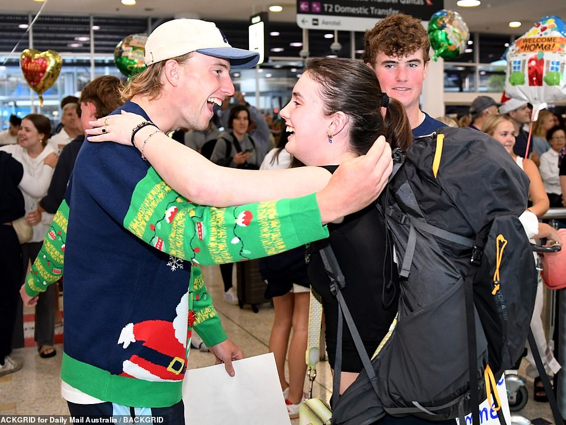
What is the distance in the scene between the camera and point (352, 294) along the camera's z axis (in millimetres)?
1549

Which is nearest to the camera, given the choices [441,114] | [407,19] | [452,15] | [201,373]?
[201,373]

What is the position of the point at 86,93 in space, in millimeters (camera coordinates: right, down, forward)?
(-1077, -651, 3426)

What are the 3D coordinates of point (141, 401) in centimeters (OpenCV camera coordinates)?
(-35, 47, 155)

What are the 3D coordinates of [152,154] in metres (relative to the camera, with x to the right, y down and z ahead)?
(-0.29, -0.13, 1.38)

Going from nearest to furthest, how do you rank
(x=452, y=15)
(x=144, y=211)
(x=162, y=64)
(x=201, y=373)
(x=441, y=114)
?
(x=144, y=211) → (x=162, y=64) → (x=201, y=373) → (x=452, y=15) → (x=441, y=114)

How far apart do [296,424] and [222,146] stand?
3.77 metres

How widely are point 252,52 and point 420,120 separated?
3.58 feet

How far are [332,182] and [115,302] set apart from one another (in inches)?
24.3

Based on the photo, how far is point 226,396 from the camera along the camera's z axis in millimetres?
2007

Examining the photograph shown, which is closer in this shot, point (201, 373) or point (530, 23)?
point (201, 373)

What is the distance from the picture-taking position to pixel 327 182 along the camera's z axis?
1.43 m

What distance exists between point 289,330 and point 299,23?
10.7ft

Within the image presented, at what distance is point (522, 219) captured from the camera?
2408mm

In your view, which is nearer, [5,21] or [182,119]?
[182,119]

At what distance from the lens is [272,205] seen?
4.34 feet

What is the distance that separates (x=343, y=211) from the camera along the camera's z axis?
1294 mm

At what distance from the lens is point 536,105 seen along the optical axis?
14.6ft

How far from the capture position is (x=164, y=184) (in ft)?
4.61

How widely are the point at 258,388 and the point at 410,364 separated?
2.40 feet

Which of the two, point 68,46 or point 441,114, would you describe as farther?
point 68,46

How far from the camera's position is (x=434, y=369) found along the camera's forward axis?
1.42 m

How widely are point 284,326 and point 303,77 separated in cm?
243
